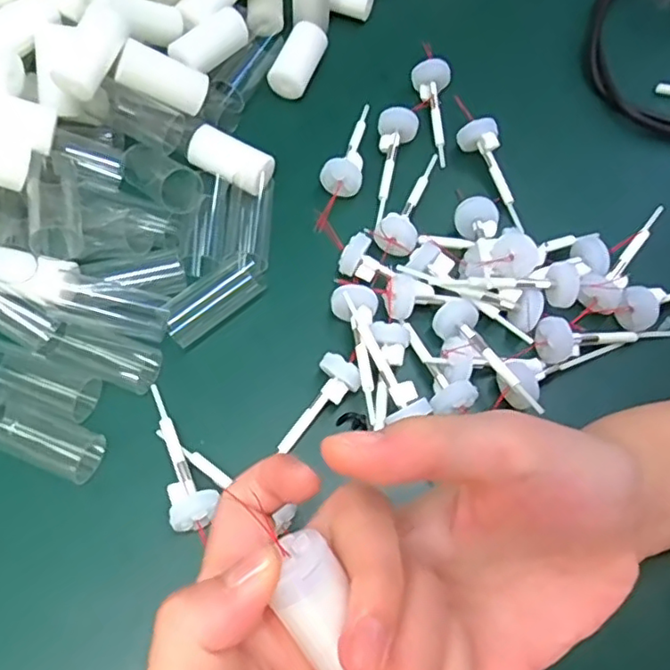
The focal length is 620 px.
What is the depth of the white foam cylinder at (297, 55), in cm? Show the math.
Edge pixels: (315, 24), (278, 96)
Real size ≈ 4.5 cm
Size in the image = sqrt((315 - 278)^2 + (96 - 24)^2) = 81 px
Distance from the camera = focal length * real size / size in the image = 620 * 4.5 / 81 = 34.4 cm
